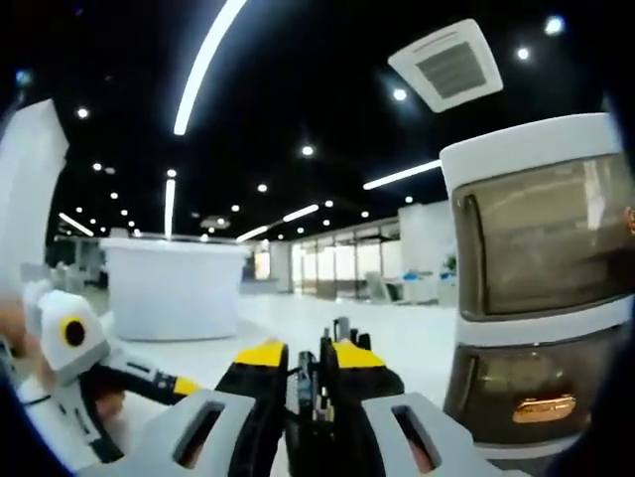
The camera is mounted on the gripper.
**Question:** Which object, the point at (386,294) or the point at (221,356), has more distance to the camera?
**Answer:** The point at (386,294).

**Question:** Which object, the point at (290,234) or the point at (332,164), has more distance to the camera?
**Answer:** The point at (290,234).

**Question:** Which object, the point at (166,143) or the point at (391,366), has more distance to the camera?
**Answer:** The point at (166,143).

